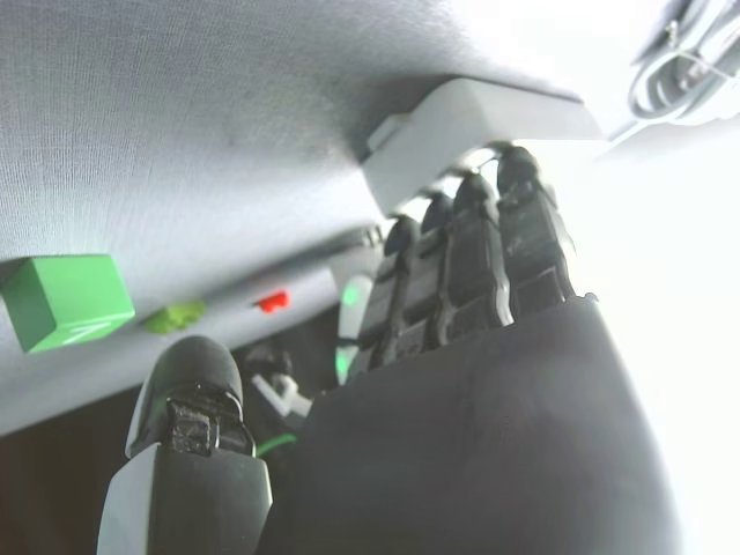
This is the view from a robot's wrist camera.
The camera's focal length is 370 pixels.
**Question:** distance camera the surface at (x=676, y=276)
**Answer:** 60.3 centimeters

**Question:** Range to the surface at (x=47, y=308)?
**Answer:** 13.7 centimeters

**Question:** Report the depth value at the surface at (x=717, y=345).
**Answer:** 59.3 centimeters

